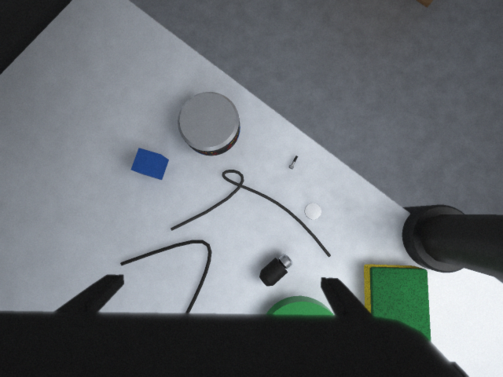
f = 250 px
[request] How distant is the coin from the gripper fingertips? I need it in mm.
[reply] 271 mm
[request] How far would my fingertips travel in a straight line to get to the plug? I need it in mm.
[reply] 235 mm
[request] aligned with the can within 40 mm? True or false?
[reply] false
